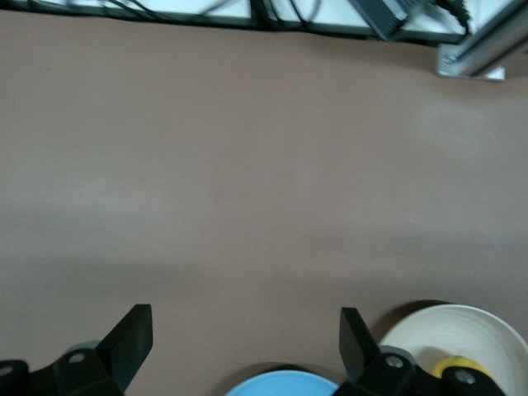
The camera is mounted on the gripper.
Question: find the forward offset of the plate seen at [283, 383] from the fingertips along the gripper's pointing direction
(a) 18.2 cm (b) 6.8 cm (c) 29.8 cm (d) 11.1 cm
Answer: a

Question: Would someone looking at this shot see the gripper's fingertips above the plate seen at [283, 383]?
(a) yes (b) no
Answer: a

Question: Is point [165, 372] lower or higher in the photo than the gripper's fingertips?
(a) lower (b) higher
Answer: a

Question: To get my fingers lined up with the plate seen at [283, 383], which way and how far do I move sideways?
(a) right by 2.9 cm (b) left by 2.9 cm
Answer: a

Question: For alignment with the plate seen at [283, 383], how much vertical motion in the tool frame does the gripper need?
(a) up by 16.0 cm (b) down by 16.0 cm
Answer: b

